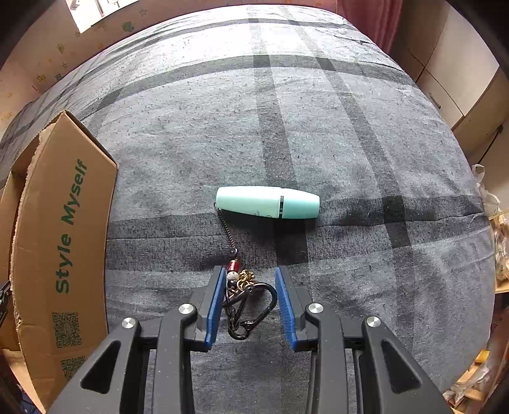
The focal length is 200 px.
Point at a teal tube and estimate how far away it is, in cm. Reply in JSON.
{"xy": [267, 202], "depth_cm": 15.8}
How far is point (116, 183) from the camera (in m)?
0.195
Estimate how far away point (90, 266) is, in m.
0.142
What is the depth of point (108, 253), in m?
0.170
